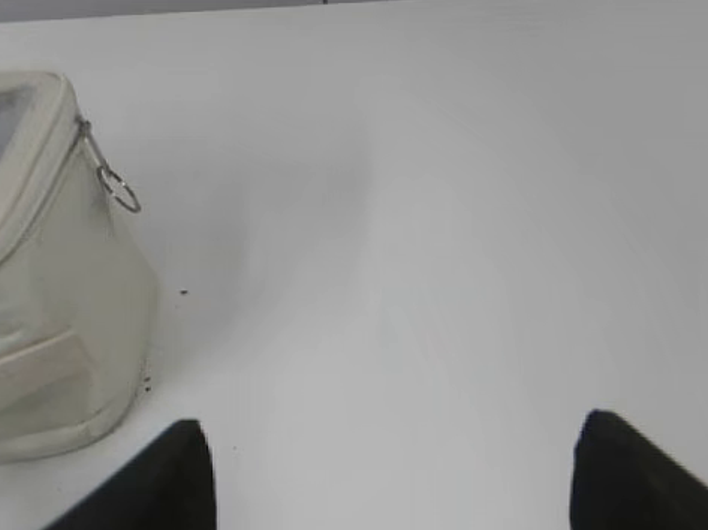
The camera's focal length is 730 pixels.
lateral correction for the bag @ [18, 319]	Left.
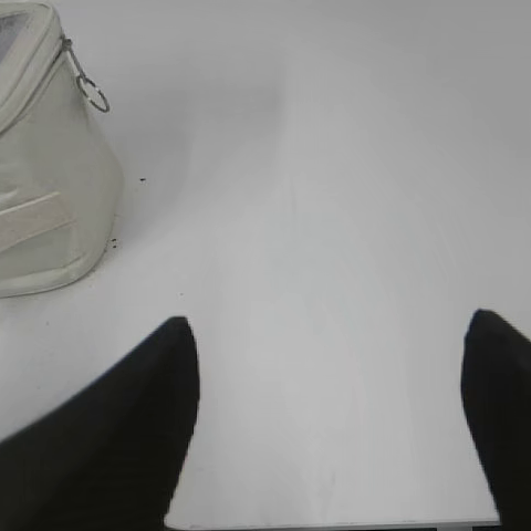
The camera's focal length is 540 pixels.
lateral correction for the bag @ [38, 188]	Left.
